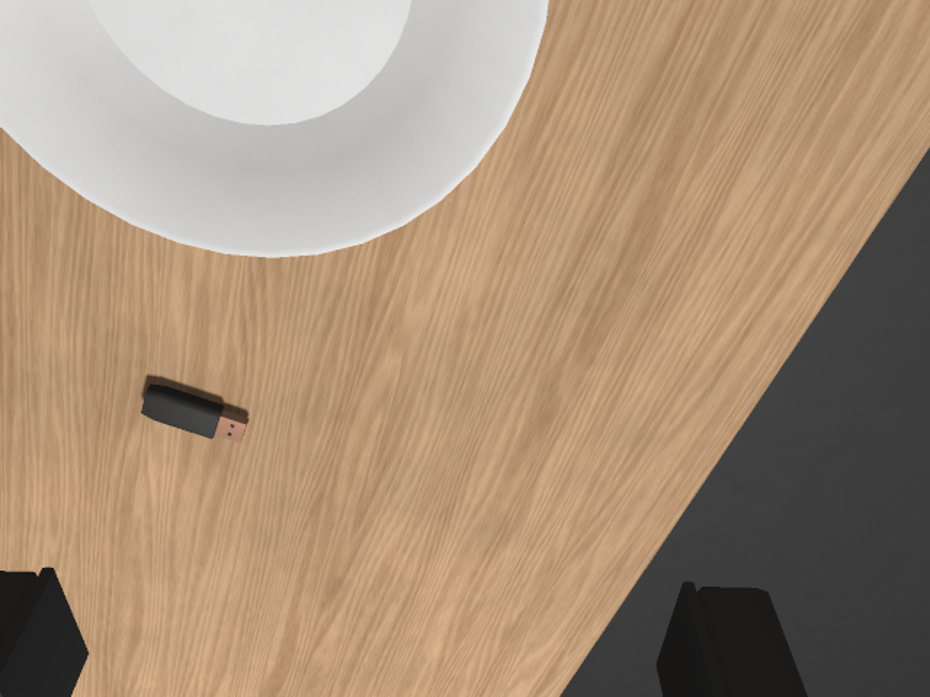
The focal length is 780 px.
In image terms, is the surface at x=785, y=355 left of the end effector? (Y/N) N
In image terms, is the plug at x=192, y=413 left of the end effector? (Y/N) Y
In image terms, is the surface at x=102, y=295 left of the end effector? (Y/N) Y
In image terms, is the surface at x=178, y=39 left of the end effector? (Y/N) Y
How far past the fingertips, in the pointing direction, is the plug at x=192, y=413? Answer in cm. 18.0 centimetres
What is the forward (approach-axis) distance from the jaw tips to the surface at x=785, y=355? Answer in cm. 17.9 centimetres
